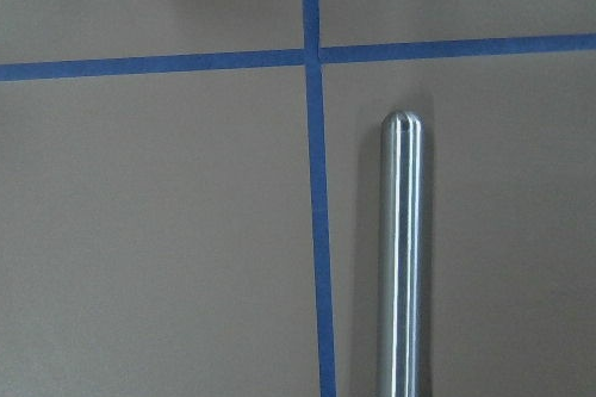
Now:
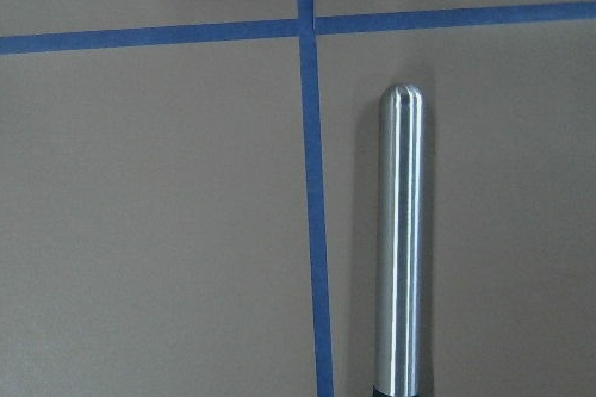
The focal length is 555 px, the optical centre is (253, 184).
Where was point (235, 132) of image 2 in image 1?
[244, 155]
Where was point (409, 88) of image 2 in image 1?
[409, 115]
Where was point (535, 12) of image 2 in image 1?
[528, 44]
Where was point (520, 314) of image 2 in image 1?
[515, 330]
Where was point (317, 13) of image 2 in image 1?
[323, 44]
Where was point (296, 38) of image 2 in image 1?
[302, 67]
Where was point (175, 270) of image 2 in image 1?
[186, 285]
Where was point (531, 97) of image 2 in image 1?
[524, 123]
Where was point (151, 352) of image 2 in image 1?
[162, 364]
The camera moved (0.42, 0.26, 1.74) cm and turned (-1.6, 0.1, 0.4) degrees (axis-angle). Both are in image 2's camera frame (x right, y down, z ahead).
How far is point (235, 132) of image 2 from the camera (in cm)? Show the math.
In image 1: (244, 155)
Lens distortion: small
Without the rotation = (244, 155) rotated by (1.6, -0.1, -0.4) degrees = (243, 139)
Shift in x = 243 - 235 = 8 px, too small to triangulate
Depth by eye ≈ 32.1 cm
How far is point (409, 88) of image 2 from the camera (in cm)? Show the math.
In image 1: (409, 115)
Lens distortion: small
Without the rotation = (409, 115) rotated by (1.6, -0.1, -0.4) degrees = (408, 98)
Shift in y = 98 - 88 = 10 px
Pixels from centre = 98 - 184 = -86 px
Depth = (focal length × move down - pixels from centre × move ahead) / shift = (555 × 0.26 - (-86) × 1.74) / 10 = (144.3 - (-149.64)) / 10 = 293.94 / 10 = 29.4 cm
